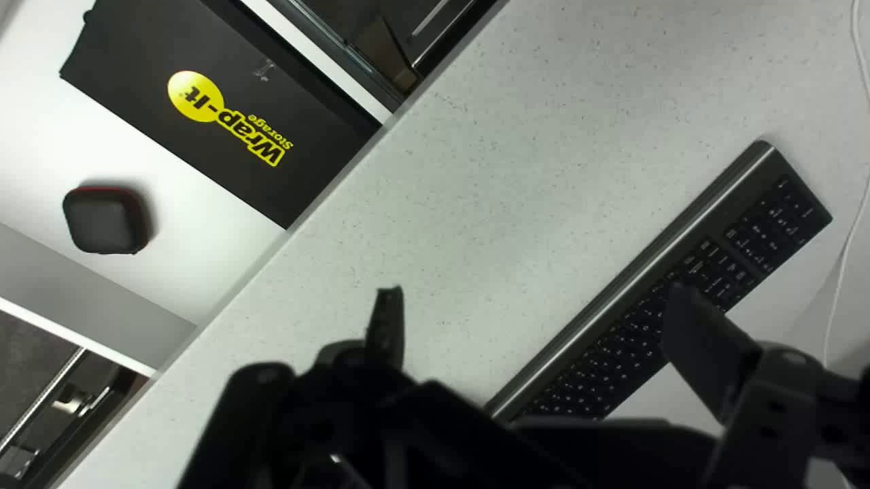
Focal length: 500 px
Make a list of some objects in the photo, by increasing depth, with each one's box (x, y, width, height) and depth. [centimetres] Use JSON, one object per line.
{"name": "black Wrap-It storage box", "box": [60, 0, 319, 228], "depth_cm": 44.8}
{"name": "black keyboard", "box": [487, 141, 345, 280], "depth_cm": 49.2}
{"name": "small black case", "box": [63, 187, 86, 67], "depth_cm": 51.4}

